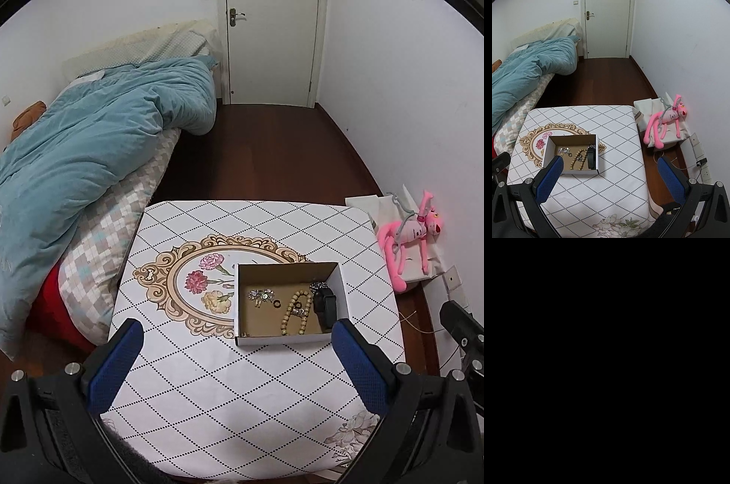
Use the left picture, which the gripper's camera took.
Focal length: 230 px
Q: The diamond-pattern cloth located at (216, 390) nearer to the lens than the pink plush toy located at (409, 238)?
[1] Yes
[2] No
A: 1
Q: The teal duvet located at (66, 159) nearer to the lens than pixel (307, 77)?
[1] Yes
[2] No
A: 1
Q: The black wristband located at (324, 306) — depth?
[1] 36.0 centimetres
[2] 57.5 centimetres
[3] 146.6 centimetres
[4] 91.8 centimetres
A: 1
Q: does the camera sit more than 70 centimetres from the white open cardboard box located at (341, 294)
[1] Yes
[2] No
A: 2
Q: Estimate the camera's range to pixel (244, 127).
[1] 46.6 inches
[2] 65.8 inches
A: 2
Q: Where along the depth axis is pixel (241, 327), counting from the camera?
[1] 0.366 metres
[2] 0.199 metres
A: 1
